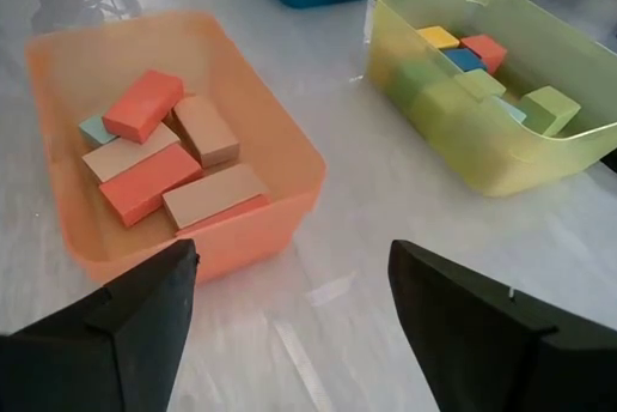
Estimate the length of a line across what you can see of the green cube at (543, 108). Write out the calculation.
True size ≈ 3.8 cm
Opposite edges: (524, 96), (566, 124)
Apparent size = √((566 - 524)² + (124 - 96)²) = 50 px
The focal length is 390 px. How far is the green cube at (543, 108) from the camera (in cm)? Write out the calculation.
Depth = focal length · true size / apparent size = 390 · 3.8 / 50 = 29.6 cm
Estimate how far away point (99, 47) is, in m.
0.268
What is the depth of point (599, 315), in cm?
22.5
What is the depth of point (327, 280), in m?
0.230
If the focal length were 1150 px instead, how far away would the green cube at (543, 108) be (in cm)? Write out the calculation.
Depth = focal length · true size / apparent size = 1150 · 3.8 / 50 = 87.4 cm
